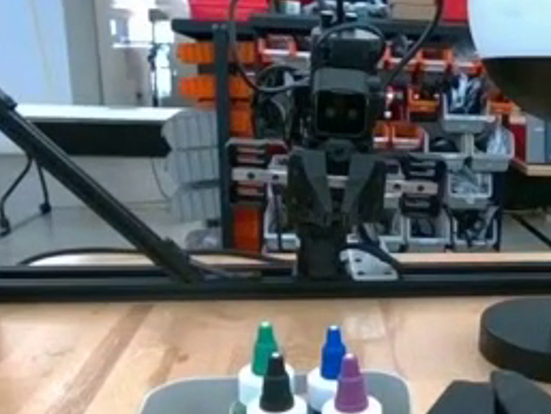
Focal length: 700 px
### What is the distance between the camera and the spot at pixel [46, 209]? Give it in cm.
About 498.8 centimeters.

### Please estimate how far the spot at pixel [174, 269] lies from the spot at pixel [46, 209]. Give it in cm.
About 443.4 centimeters.

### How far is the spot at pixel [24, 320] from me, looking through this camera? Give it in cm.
About 72.7 centimeters.

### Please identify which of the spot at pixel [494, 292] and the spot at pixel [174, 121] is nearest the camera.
The spot at pixel [494, 292].

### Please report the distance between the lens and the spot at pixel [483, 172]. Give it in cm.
About 226.8 centimeters.

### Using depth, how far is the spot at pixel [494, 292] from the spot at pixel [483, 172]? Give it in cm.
About 160.3 centimeters.

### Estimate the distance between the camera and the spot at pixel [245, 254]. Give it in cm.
About 91.4 centimeters.

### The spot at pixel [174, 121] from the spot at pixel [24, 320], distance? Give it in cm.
About 219.7 centimeters.

